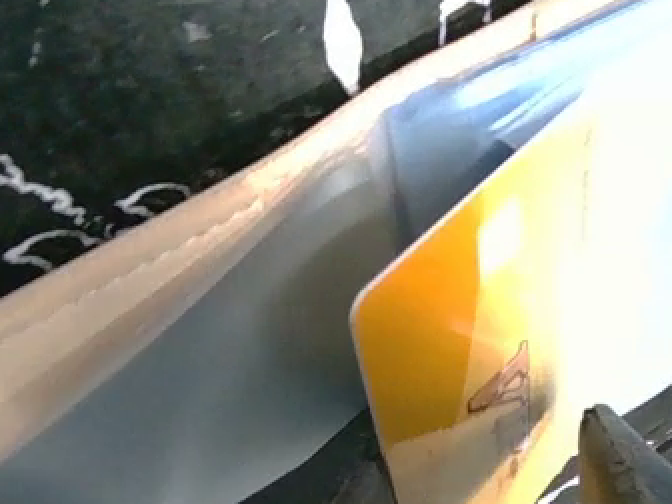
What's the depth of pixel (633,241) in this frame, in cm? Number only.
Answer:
14.4
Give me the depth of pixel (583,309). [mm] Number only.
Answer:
144
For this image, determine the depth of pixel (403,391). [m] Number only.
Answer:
0.115
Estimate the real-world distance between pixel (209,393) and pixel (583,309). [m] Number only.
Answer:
0.064
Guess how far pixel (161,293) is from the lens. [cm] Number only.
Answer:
11.1
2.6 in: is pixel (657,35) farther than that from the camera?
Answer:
Yep.
